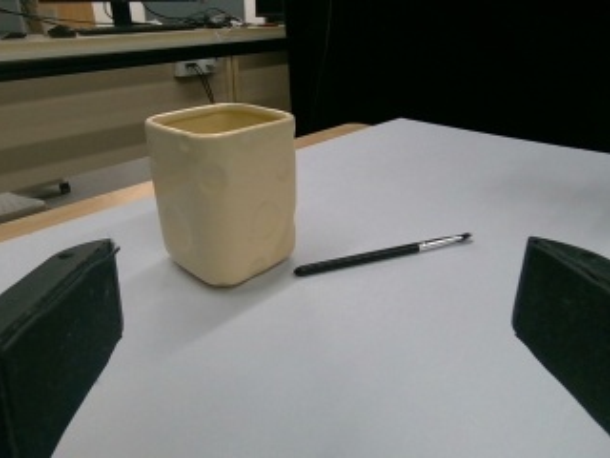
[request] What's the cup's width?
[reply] 98 mm
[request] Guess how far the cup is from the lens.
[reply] 249 mm
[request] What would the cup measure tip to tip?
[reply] 138 mm
